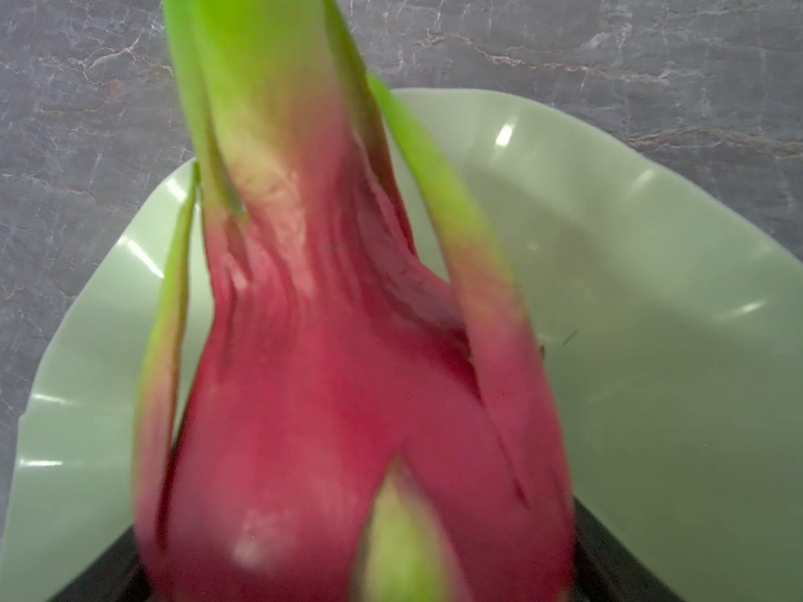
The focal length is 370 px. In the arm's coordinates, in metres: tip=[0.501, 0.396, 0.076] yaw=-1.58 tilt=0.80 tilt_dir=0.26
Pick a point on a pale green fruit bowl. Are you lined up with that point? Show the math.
Pale green fruit bowl: at (718, 371)
Going straight down, the gripper lands at: (396, 449)
Gap right in the image ≈ 0.088 m
Gap up in the image ≈ 0.024 m
Image right, in the arm's axes = (cos(yaw), sin(yaw)) = (cos(-1.58), sin(-1.58)) = (-0.009, -1.000)
Image up, in the arm's axes = (-sin(yaw), cos(yaw)) = (1.000, -0.009)
Move = gap right * image right + gap up * image up = 0.088 * (-0.009, -1.000) + 0.024 * (1.000, -0.009) = (0.023, -0.088) m
Target = tip + move = (0.501, 0.396) + (0.023, -0.088) = (0.524, 0.308) m
Length of the move = sqrt(0.023^2 + (-0.088)^2) = 0.091 m
Lined up (within 0.02 m)? 0.091 >= 0.02, so no
